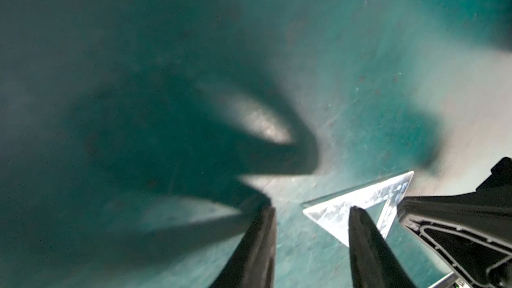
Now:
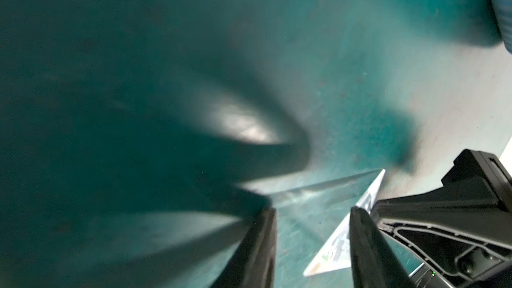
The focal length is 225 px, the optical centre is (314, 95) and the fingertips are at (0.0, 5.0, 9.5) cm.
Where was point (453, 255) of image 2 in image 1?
[484, 265]
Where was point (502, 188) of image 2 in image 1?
out of view
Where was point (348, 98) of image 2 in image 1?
[383, 96]
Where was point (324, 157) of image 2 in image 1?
[356, 150]
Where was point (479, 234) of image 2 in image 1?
out of view
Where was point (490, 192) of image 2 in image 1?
out of view
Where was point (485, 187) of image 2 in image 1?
out of view
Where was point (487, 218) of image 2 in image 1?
out of view
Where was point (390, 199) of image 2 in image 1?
[418, 197]
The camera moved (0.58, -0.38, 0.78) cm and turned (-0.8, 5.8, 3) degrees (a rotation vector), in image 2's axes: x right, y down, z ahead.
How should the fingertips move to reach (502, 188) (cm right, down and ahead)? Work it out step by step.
Match in image 1: out of view, so can't triangulate
Depth ~ 15.2 cm
Right of the camera ~ 12.8 cm
Down from the camera ~ 5.9 cm
From the fingertips = (right, down, depth) - fingertips = (12.8, 5.9, 15.2) - (0.0, 5.0, 9.5) = (12.8, 0.9, 5.7) cm
Is that point where the fingertips would close? no
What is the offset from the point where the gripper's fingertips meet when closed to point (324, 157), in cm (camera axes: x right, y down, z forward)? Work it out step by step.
Match in image 1: (356, 150)
Lens distortion: small
With the camera's turn undone = (356, 150) rotated by (0.8, -5.8, -3) degrees = (335, 144)
Disparity in y = 144 - 157 = -13 px
Pixels from centre = 144 - 95 = 49 px
Depth = (focal length * move down - pixels from centre * move ahead) / disparity = (225 * (-0.38) - 49 * 0.78) / (-13) = (-85.5 - 38.22) / (-13) = -123.72 / (-13) = 9.5 cm
Right of the camera = (x - centre x) * depth / focal length = (324 - 314) * 9.5 / 225 = 0.4 cm
Down from the camera = (y - centre y) * depth / focal length = (157 - 95) * 9.5 / 225 = 2.6 cm
From the fingertips = (right, down, depth) - fingertips = (0.4, 2.6, 9.5) - (0.0, 5.0, 9.5) = (0.4, -2.4, 0.0) cm
Is that point where the fingertips would close? no
